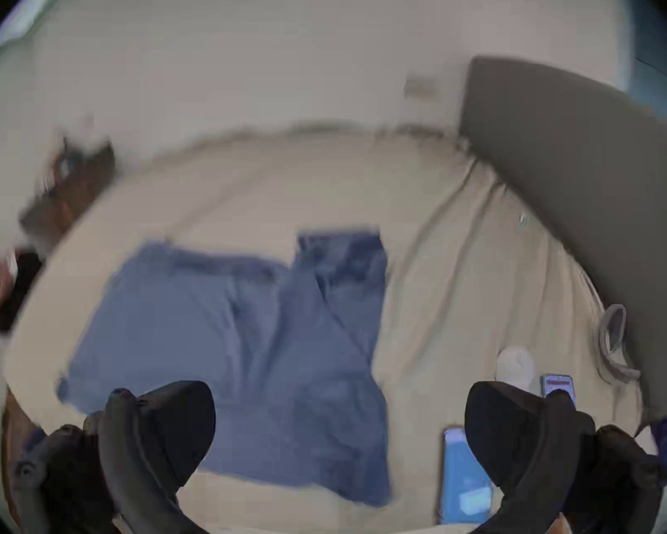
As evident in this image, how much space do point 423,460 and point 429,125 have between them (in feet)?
4.68

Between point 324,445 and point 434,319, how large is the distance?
27.3cm

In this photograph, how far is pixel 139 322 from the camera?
375 millimetres

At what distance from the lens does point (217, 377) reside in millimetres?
318

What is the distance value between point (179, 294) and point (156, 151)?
1.34 meters

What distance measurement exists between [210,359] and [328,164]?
752 mm

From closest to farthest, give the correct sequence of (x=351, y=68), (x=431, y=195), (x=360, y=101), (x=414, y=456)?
(x=414, y=456) → (x=431, y=195) → (x=351, y=68) → (x=360, y=101)

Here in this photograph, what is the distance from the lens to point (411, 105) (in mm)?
1025

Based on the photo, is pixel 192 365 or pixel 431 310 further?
pixel 431 310

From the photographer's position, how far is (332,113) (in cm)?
108.2

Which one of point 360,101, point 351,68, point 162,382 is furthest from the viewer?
point 360,101

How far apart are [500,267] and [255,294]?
540 mm

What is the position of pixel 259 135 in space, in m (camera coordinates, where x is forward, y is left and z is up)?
(1.148, 0.413, 0.739)

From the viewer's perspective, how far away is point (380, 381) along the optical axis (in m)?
0.32

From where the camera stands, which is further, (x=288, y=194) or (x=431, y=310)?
(x=288, y=194)

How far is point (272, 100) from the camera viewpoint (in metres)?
1.01

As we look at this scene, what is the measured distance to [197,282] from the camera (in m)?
0.45

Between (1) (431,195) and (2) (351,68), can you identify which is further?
(2) (351,68)

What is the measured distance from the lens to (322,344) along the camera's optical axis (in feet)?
1.19

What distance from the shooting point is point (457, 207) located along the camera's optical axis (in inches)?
24.57

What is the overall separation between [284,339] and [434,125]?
1.34 m

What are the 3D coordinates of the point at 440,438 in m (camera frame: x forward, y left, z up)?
(0.248, -0.149, -0.238)

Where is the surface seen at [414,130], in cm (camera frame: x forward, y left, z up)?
(112.9, -44.6, 76.7)
